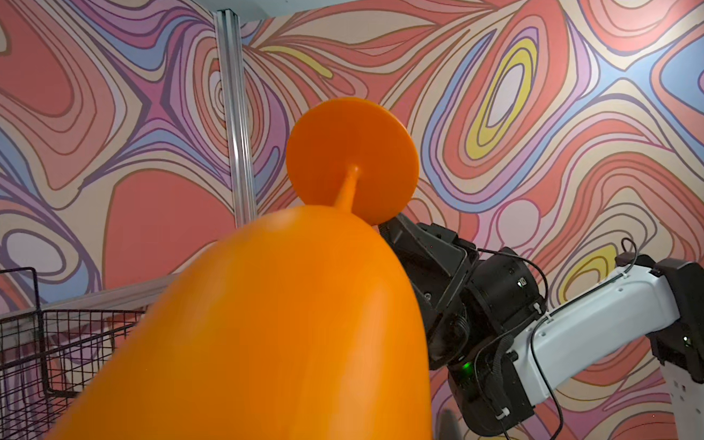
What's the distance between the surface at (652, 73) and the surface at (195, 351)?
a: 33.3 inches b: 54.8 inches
a
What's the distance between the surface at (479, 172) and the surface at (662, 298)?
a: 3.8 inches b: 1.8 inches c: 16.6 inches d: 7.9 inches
c
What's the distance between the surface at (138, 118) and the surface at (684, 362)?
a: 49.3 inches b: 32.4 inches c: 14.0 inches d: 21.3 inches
b
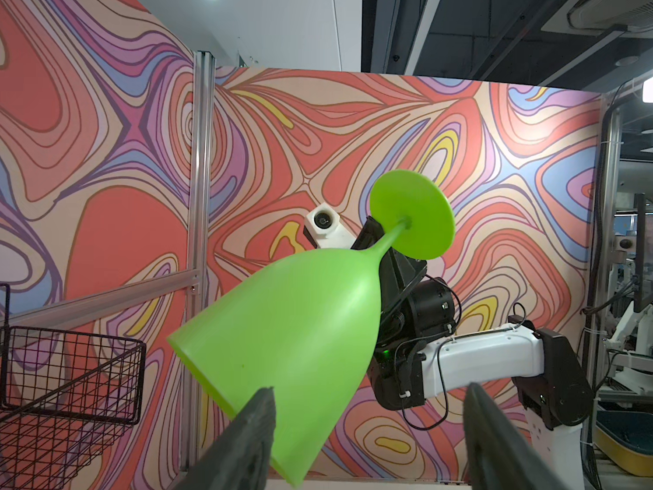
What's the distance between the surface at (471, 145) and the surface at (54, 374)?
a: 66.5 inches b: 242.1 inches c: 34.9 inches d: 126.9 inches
c
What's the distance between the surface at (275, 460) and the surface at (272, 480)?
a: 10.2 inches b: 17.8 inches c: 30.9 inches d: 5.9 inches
c
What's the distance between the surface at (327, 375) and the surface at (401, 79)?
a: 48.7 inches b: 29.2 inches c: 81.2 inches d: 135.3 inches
b
